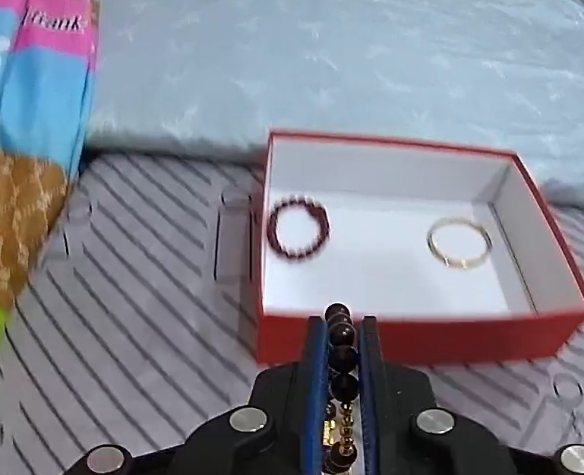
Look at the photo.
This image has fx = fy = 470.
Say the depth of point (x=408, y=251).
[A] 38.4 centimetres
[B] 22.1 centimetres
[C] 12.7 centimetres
A

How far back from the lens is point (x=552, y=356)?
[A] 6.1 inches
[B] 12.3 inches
B

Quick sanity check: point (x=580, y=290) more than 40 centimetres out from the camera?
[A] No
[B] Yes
A

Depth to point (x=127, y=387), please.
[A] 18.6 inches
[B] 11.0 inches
B

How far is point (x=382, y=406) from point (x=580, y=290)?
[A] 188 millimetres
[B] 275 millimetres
B

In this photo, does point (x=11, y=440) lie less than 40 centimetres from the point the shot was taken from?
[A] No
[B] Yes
B

